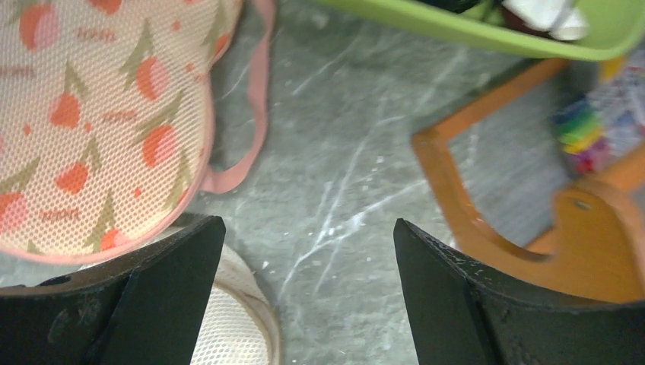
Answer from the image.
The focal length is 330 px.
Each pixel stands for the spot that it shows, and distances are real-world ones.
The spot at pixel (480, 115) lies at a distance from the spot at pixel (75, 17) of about 33.2 cm.
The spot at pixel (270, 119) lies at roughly 28.6 cm from the camera.
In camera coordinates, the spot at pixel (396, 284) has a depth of 33.4 cm.
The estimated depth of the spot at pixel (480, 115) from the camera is 31.3 cm.
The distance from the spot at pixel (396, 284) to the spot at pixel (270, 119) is 20.5 cm.
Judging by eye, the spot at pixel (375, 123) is 31.1 cm from the camera.
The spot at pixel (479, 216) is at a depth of 29.3 cm.
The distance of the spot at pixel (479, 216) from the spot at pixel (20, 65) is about 36.1 cm.
